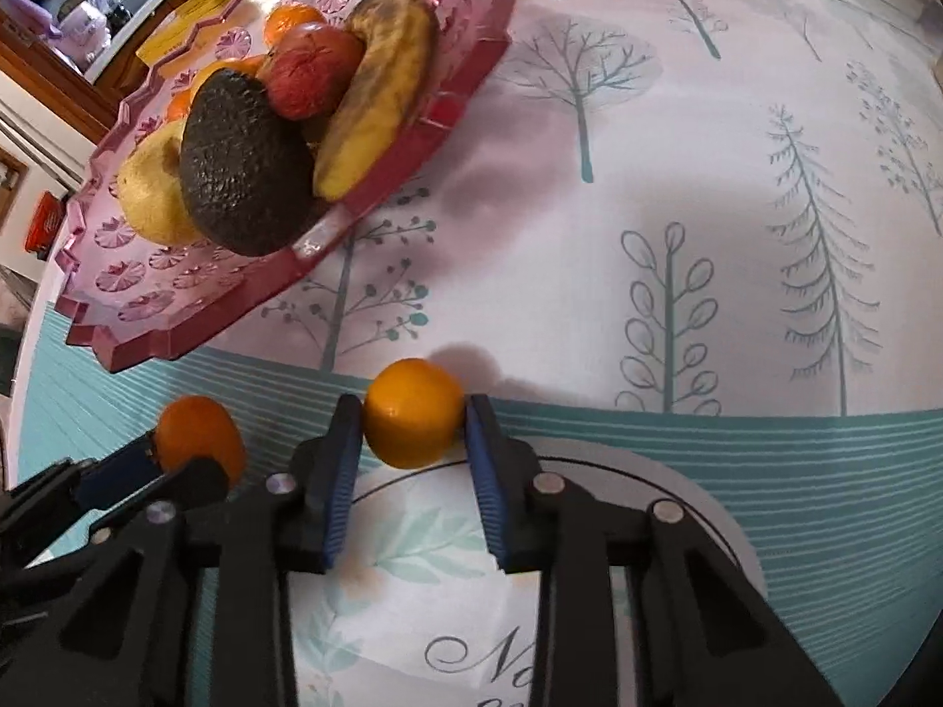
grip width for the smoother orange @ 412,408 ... 2.9 centimeters
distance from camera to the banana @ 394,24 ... 13.3 centimeters
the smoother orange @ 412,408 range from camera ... 11.2 centimeters
